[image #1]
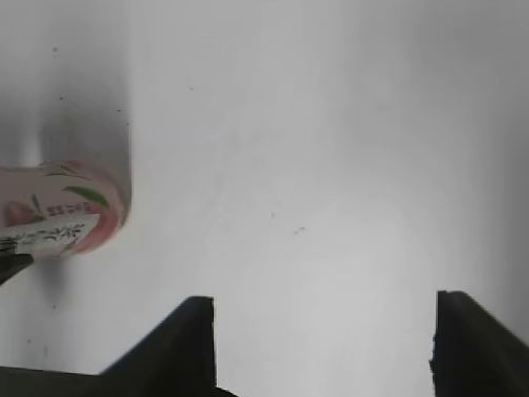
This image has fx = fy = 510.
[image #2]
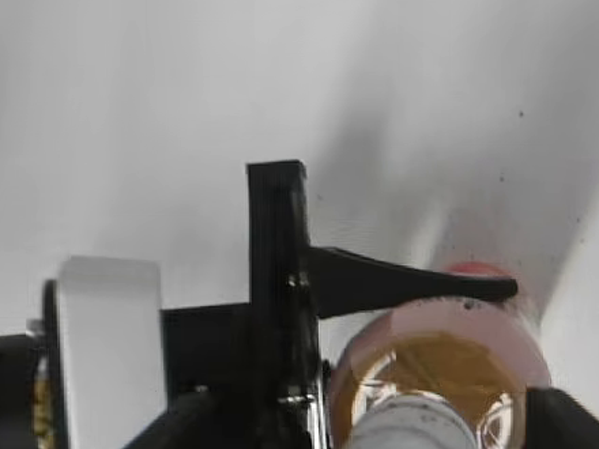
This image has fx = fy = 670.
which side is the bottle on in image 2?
right

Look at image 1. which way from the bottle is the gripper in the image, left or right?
right

